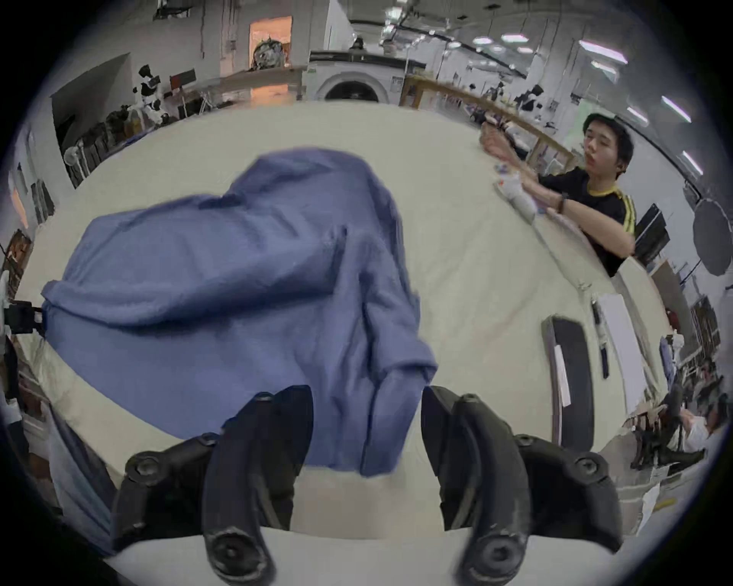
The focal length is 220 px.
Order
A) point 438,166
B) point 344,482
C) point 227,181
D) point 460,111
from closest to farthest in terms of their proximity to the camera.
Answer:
point 344,482
point 227,181
point 438,166
point 460,111

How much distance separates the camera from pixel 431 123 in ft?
1.994

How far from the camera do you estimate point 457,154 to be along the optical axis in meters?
0.433

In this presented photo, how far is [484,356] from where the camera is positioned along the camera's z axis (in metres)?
0.167

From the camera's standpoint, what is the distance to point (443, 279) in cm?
20.6

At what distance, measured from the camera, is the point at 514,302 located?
20.2 cm

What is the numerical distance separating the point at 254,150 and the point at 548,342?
55.5 cm

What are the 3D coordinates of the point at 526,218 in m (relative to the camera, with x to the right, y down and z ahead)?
(0.292, -0.136, 0.311)

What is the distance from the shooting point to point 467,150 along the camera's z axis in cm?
47.6

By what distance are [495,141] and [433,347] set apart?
711 millimetres

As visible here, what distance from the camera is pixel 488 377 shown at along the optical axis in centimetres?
15.7

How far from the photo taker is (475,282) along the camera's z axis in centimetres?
21.0

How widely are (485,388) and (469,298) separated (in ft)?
0.287

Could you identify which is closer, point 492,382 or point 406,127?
point 492,382

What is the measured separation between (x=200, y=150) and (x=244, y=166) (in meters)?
0.219

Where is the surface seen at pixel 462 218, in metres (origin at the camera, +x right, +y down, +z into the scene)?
(0.133, -0.104, 0.271)

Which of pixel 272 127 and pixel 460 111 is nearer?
pixel 272 127

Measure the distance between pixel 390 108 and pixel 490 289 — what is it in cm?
88.0

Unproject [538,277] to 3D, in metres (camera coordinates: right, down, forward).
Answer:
(0.231, -0.021, 0.231)

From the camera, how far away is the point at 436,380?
0.154 meters

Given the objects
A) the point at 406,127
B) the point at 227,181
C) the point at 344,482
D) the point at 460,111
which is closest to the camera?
the point at 344,482

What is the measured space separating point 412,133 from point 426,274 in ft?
1.624

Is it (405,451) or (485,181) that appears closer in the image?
(405,451)
